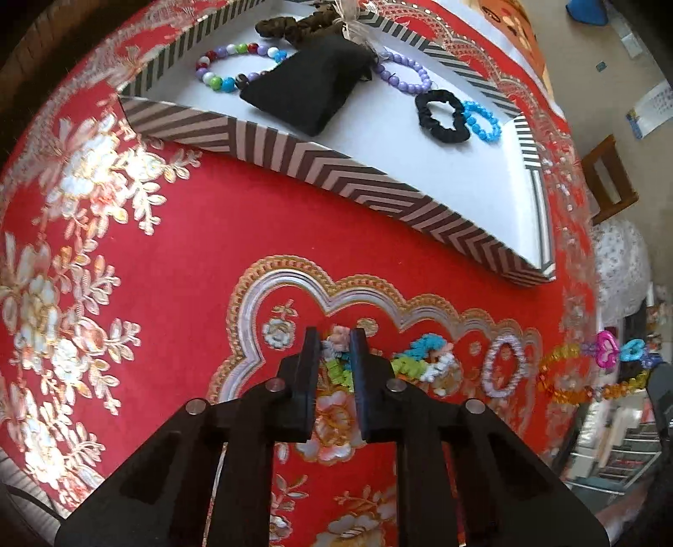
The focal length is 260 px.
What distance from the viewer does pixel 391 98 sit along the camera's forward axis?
17.9cm

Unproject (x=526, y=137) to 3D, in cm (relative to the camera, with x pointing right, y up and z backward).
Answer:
(22.4, 16.0, -20.5)

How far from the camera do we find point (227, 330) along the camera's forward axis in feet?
0.392

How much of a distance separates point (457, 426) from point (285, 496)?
116 mm

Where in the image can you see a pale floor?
(598,76)

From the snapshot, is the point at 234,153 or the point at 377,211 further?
the point at 377,211

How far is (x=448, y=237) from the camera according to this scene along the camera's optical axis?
0.151m

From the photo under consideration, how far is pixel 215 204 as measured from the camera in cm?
12.7

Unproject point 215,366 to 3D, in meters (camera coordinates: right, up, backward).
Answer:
(-0.058, -0.045, -0.115)

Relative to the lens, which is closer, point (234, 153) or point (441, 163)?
point (234, 153)

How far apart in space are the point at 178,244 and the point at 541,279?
0.252 meters

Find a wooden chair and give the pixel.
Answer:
(610, 176)

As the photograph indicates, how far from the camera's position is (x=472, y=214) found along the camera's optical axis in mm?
183

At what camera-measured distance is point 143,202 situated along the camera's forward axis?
0.372 ft

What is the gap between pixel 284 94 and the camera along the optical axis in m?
0.123

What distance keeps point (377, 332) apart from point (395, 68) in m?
0.246

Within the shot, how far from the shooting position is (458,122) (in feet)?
0.635

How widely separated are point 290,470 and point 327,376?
6.2 centimetres
